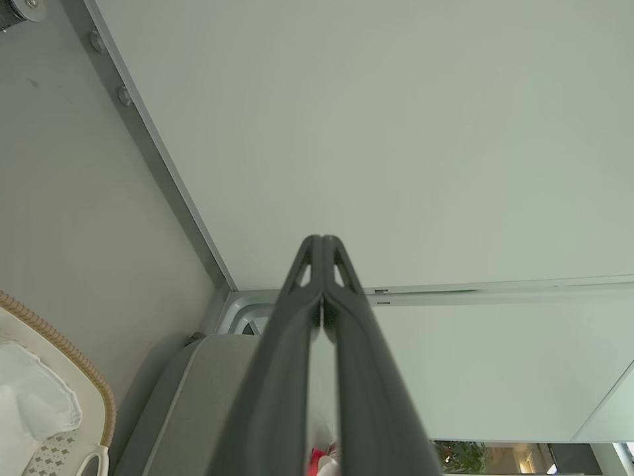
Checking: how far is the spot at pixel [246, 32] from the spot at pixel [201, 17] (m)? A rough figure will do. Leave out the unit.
0.07

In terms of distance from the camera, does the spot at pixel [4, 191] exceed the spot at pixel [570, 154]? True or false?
False.

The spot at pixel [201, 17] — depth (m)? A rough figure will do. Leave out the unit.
0.48

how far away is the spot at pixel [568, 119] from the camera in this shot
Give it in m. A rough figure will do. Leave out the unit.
0.50

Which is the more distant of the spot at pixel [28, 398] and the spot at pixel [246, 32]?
spot at pixel [246, 32]

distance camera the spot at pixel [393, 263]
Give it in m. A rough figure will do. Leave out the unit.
0.77

